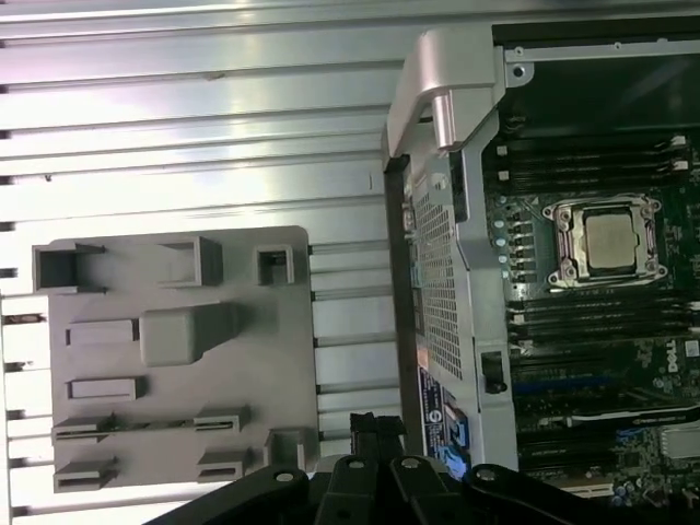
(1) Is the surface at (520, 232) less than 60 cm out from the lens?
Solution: Yep
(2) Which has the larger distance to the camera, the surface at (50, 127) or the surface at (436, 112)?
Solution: The surface at (50, 127)
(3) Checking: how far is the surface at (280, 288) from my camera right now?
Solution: ~36.4 cm
